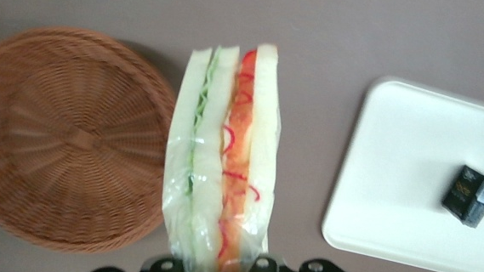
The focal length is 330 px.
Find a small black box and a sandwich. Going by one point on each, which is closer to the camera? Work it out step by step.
Small black box: at (470, 195), depth ≈ 45.7 cm
Sandwich: at (223, 163), depth ≈ 13.0 cm
Depths: 13.0 < 45.7
Answer: sandwich
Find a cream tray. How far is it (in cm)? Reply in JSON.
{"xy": [405, 189], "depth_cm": 49.1}
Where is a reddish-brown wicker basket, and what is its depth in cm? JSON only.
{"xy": [68, 138], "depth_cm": 44.3}
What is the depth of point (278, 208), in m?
0.49
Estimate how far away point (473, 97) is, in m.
0.47
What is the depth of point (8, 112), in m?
0.43
